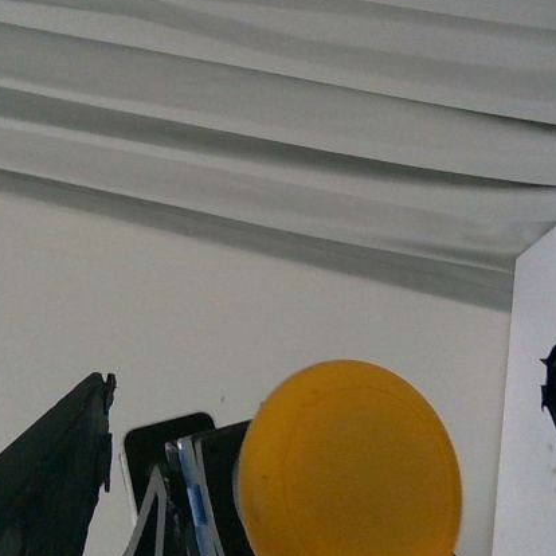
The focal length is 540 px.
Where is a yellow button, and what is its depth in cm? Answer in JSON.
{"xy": [349, 484], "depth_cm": 7.4}
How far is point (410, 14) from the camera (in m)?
0.432
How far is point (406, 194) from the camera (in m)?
0.701
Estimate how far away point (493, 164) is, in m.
0.616
